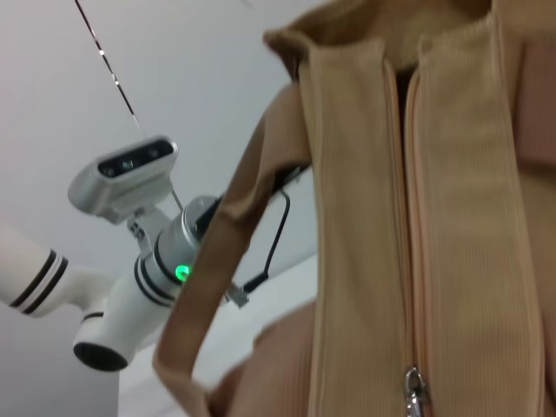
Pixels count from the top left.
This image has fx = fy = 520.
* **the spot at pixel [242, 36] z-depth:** 85 centimeters
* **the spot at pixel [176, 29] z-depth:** 82 centimeters
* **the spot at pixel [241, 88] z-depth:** 86 centimeters
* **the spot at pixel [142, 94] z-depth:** 81 centimeters
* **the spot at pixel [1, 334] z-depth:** 81 centimeters
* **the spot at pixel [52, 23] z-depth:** 76 centimeters
